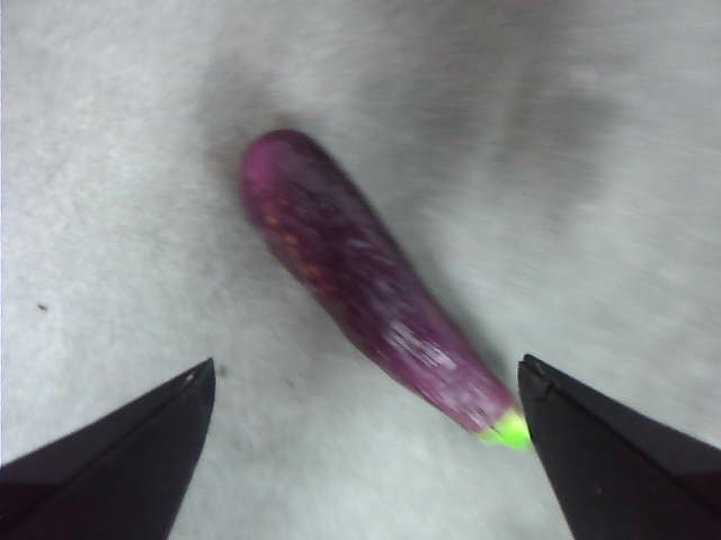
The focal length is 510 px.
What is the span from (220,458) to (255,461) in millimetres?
15

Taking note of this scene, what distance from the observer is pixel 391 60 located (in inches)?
8.63

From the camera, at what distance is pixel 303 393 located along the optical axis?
0.23 m

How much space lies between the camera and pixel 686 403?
254 millimetres

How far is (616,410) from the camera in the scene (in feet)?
0.33

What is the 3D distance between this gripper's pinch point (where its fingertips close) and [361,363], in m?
0.10

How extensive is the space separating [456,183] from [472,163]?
0.01 metres

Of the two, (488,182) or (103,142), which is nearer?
(103,142)

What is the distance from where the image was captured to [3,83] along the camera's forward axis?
197 mm

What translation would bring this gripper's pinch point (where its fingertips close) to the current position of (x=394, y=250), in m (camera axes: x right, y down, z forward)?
(0.010, -0.035, 0.065)

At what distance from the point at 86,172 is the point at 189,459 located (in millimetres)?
141

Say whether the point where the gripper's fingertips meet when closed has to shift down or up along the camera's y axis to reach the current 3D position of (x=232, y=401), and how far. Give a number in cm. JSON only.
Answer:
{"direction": "down", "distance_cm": 2.9}

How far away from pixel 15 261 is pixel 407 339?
0.517 feet

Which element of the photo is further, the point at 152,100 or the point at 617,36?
the point at 617,36

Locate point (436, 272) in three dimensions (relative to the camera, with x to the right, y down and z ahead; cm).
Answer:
(3.0, 0.1, 23.0)

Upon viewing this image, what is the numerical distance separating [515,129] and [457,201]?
4.1 centimetres

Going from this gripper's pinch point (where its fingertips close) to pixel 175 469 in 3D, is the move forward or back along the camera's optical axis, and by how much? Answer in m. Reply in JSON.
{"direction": "back", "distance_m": 0.025}

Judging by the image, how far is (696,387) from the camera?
254 mm

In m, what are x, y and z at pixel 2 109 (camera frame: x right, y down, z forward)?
(-0.142, -0.063, 0.198)

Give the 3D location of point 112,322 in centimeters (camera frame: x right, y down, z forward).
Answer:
(-10.5, 2.1, 21.0)

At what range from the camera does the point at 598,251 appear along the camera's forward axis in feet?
0.79

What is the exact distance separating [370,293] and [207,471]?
0.11m

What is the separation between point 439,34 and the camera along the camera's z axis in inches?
8.73

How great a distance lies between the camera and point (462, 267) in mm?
231
